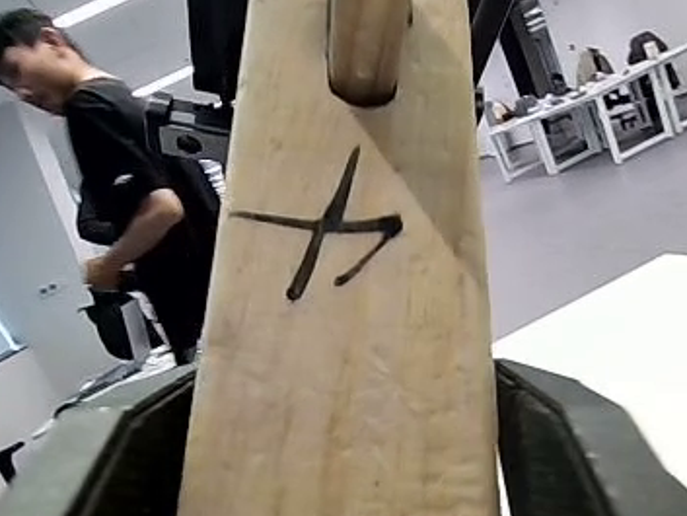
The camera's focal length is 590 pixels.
Question: please estimate depth for the spot at pixel column 292, row 324
Options: 5.3 centimetres | 8.1 centimetres
Answer: 8.1 centimetres

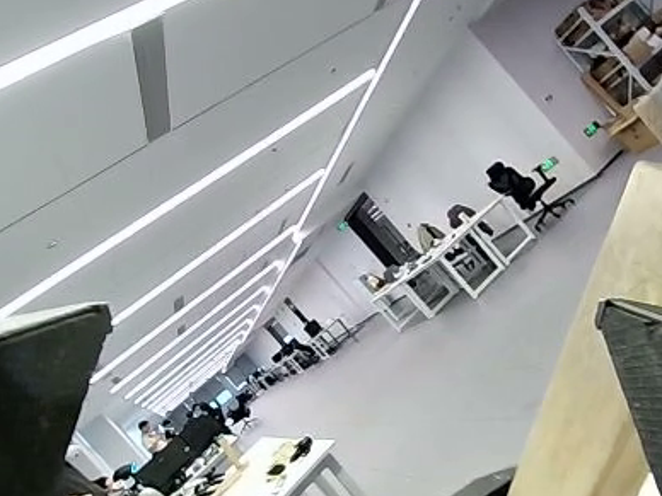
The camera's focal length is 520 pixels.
Question: please estimate depth for the spot at pixel column 650, row 173
Options: 14.0 centimetres | 4.5 centimetres | 7.9 centimetres
Answer: 14.0 centimetres

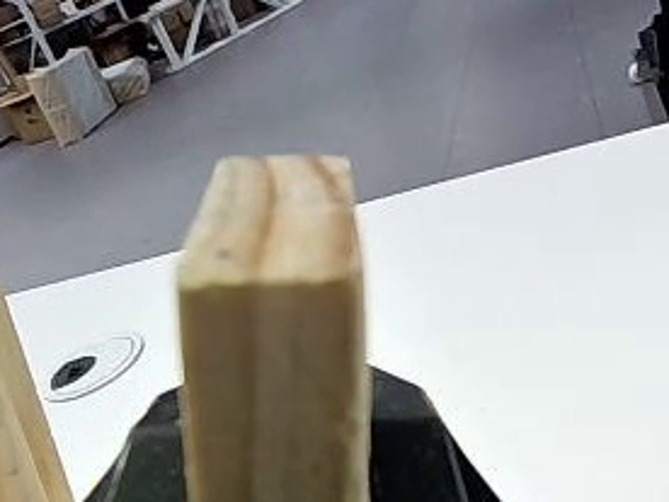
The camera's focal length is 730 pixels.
Question: please estimate depth for the spot at pixel column 602, row 153
Options: 19.8 centimetres | 9.9 centimetres | 39.4 centimetres
Answer: 39.4 centimetres

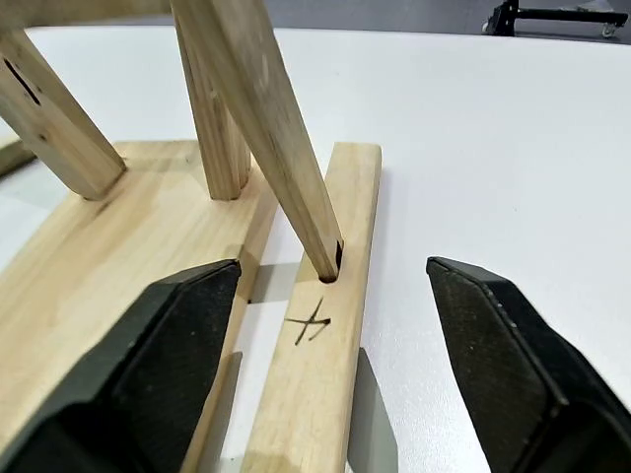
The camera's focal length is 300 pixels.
Question: please estimate depth for the spot at pixel column 397, row 236
Options: 90.1 centimetres | 19.1 centimetres | 41.4 centimetres
Answer: 19.1 centimetres

